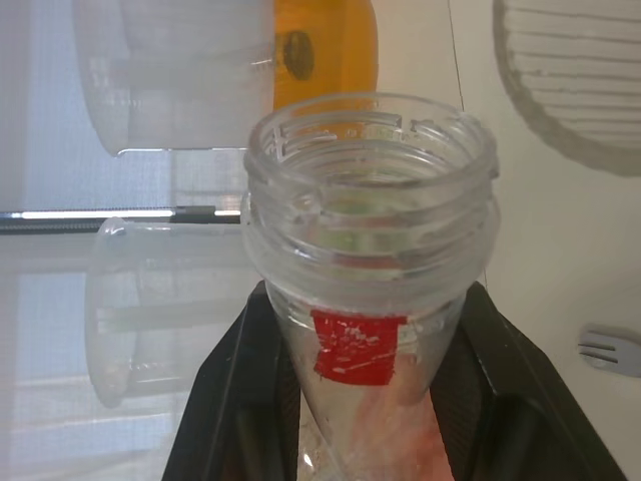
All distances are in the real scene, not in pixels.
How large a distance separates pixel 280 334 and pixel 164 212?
0.77 metres

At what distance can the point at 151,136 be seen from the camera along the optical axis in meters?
0.36

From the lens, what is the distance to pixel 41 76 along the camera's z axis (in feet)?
2.52

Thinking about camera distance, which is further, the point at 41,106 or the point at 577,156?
the point at 41,106

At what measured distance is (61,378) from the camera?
0.72 m

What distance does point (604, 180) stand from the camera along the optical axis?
15.0 centimetres

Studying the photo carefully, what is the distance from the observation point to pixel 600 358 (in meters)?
0.15

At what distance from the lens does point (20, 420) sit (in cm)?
69.8

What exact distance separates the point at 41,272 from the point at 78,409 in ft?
0.88

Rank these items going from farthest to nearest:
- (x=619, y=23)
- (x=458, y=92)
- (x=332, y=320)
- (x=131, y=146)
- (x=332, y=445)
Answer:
(x=131, y=146) > (x=458, y=92) > (x=619, y=23) > (x=332, y=445) > (x=332, y=320)

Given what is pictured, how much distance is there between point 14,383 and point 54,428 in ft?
0.36

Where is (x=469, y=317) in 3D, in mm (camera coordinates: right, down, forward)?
(25, 13, 66)

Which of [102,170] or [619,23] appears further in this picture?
[102,170]

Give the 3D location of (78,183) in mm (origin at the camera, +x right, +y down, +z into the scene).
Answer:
(-478, -105, 770)

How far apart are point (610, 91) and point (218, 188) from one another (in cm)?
72.1

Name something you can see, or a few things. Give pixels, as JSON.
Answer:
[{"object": "uncapped juice bottle", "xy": [371, 251]}]

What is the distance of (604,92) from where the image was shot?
5.87 inches

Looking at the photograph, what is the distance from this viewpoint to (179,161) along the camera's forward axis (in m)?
0.79
